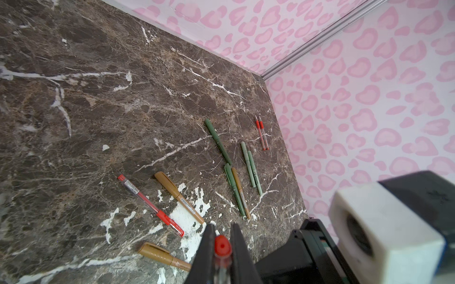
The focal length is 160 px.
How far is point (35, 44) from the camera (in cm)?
22.9
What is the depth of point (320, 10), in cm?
57.5
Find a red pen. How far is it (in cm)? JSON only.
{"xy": [169, 222], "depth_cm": 27.9}
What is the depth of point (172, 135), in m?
0.347
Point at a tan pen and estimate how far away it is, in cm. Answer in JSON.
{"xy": [160, 175], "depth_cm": 29.2}
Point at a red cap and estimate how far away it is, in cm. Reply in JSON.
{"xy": [223, 250], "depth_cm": 7.4}
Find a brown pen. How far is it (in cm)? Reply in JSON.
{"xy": [234, 170], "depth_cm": 44.3}
